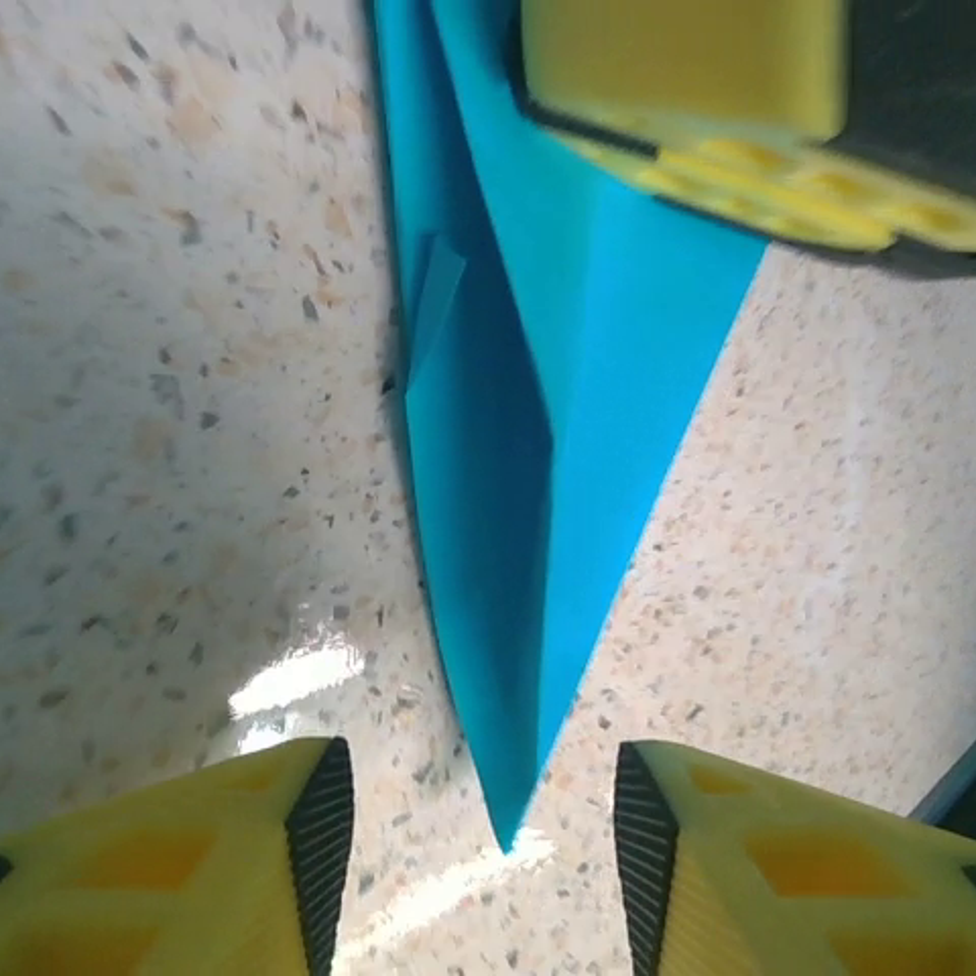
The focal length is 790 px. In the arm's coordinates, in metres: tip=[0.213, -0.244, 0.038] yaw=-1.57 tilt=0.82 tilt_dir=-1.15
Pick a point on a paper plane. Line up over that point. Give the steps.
Paper plane: at (533, 407)
Spot straight below the gripper: (350, 705)
Offset right in the picture ≈ 0.031 m
Offset up in the picture ≈ 0.041 m
Picture right, in the arm's axes = (cos(yaw), sin(yaw)) = (cos(-1.57), sin(-1.57)) = (0.001, -1.000)
Picture up, in the arm's axes = (-sin(yaw), cos(yaw)) = (1.000, 0.001)
Move = offset right * picture right + offset up * picture up = 0.031 * (0.001, -1.000) + 0.041 * (1.000, 0.001) = (0.041, -0.031) m
New position = tip + move = (0.213, -0.244) + (0.041, -0.031) = (0.254, -0.275) m
Length of the move = sqrt(0.041^2 + (-0.031)^2) = 0.051 m
Already lined up (within 0.02 m)? 0.051 >= 0.02, so no
